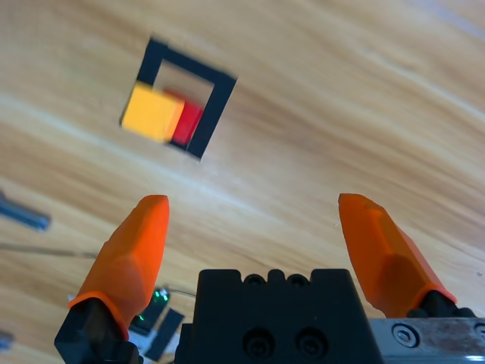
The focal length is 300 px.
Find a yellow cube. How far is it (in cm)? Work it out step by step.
Location: (154, 111)
Opposite edges: (143, 135), (161, 92)
Span in pixels = √((161 - 143)² + (135 - 92)²) = 47 px
True span ≈ 4.1 cm
Depth = focal length · true span / span in pixels = 300 · 4.1 / 47 = 26.2 cm
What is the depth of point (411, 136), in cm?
34.6
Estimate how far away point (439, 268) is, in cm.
39.1
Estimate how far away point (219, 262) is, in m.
0.382
